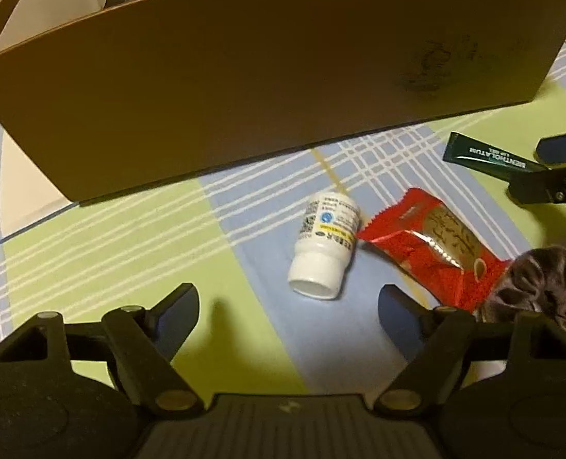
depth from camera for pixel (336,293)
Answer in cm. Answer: About 17.6 cm from the camera.
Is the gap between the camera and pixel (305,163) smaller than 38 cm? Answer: yes
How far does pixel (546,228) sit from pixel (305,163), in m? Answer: Around 0.155 m, point to point.
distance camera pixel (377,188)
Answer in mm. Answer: That's 216 mm.
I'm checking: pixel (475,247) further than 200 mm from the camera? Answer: no
